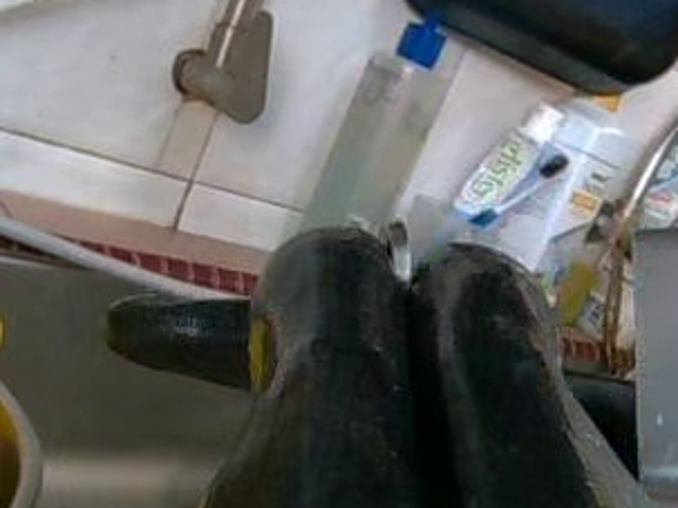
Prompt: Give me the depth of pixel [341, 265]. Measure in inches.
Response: 3.6

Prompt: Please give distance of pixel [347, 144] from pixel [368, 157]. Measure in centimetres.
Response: 1.9

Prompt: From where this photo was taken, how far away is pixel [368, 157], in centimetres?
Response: 64.8

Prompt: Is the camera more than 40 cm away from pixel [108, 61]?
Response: Yes

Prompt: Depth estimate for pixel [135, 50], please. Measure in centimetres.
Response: 57.5

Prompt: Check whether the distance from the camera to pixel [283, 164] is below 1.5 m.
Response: Yes

